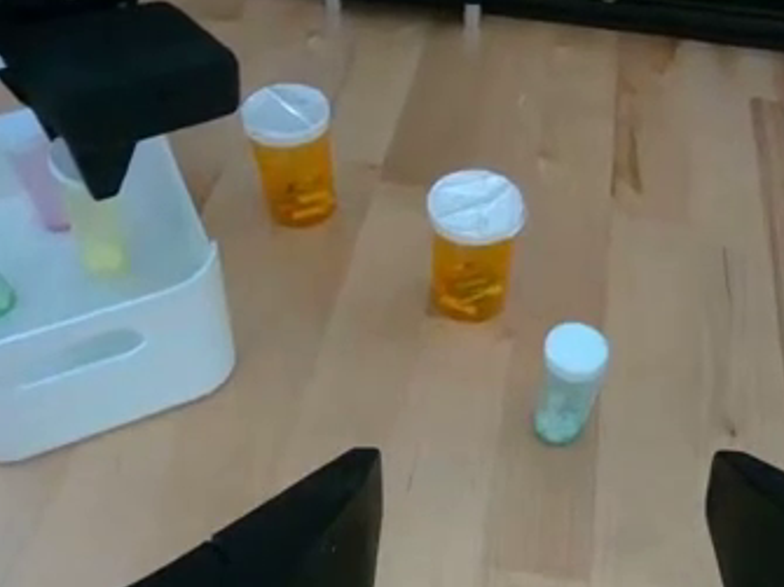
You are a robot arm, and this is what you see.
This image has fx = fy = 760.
Which side of the image centre has room free of the pink bottle near 17,134, right or left?
right

As a diptych made by cutting this image in two, which panel shows the pink bottle near 17,134, right or left?
left

